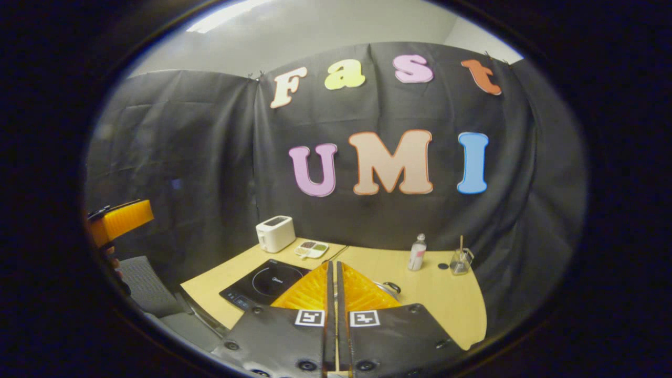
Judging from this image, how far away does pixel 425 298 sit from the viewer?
1.389ft

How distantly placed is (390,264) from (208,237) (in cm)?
103.3

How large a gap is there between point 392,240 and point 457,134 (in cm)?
66.0

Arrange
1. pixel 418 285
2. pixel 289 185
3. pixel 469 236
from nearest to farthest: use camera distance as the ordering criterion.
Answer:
pixel 418 285, pixel 469 236, pixel 289 185

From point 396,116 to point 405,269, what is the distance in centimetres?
76.9

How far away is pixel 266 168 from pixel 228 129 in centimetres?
40.0

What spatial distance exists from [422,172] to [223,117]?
117.2 cm

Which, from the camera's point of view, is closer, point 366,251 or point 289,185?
point 366,251

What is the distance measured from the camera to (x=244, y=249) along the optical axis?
3.107ft

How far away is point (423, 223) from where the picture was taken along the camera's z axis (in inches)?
28.15

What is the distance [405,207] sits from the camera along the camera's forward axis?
2.398 ft

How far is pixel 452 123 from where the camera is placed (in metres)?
0.56

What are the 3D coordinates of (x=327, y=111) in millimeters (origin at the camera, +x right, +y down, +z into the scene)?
(-47, -461, 744)

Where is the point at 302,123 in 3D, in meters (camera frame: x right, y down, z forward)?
(-0.184, -0.420, 0.810)

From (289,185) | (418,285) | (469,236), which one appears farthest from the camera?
(289,185)

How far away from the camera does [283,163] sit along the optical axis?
2.980ft

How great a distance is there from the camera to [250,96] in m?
0.90

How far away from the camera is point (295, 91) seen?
2.551ft

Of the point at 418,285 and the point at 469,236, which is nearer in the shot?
the point at 418,285

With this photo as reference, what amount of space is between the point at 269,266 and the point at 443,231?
81.7 cm

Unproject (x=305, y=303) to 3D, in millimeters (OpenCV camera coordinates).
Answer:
(-19, 74, 78)

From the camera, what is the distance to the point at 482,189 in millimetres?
566

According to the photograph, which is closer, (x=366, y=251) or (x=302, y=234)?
(x=366, y=251)
